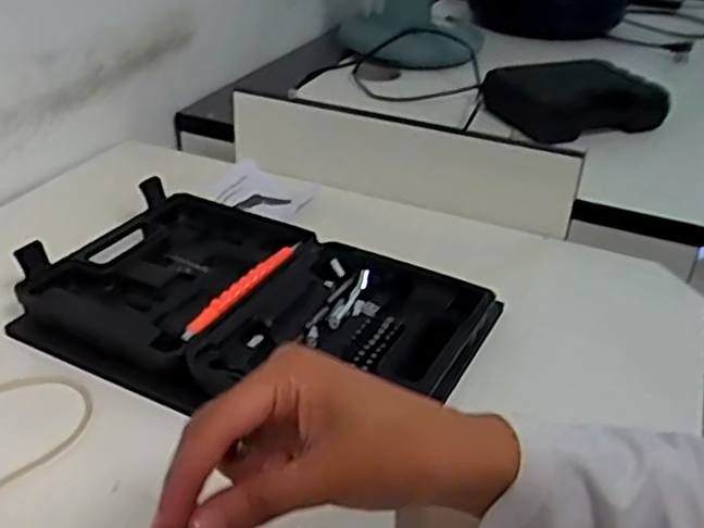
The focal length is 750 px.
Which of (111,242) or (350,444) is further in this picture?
(111,242)

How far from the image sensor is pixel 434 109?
3.602 ft

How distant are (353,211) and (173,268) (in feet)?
0.82

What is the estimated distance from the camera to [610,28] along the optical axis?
1.46 metres

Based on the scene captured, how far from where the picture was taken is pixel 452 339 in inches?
22.25

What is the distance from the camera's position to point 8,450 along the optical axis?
1.604 feet

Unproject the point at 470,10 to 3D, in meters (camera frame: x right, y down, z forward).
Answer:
(0.217, -0.463, 1.373)

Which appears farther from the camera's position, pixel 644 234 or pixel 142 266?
pixel 644 234

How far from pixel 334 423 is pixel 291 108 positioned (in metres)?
0.61

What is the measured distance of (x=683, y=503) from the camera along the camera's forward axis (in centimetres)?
34.5

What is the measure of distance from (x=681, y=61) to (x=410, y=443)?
1212 millimetres

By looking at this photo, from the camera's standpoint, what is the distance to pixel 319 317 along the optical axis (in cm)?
61.9

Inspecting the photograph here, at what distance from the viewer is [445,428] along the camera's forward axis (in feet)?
0.97

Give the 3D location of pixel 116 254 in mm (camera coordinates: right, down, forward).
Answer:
(-214, -8, 685)

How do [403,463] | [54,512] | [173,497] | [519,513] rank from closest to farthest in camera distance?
[173,497]
[403,463]
[519,513]
[54,512]

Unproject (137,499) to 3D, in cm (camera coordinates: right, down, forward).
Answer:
(-13.2, 14.5, 46.3)

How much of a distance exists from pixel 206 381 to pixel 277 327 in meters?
0.09

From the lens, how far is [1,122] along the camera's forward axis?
0.76 meters

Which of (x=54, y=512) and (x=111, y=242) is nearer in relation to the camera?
(x=54, y=512)

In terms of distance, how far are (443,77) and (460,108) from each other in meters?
0.13

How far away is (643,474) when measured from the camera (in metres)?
0.34

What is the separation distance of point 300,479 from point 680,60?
1252 mm

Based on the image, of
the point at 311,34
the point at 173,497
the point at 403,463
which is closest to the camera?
the point at 173,497
